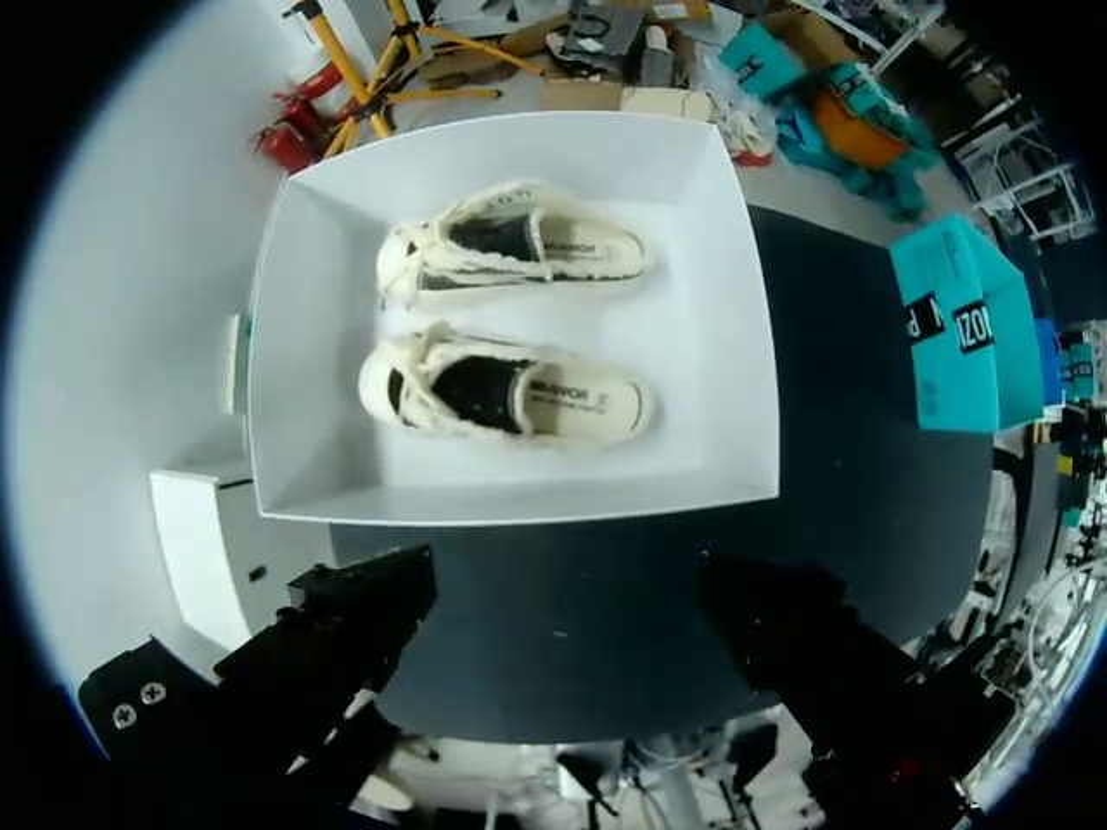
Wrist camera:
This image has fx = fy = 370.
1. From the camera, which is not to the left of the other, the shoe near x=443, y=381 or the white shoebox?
the white shoebox
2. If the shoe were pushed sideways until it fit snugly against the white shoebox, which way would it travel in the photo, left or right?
right
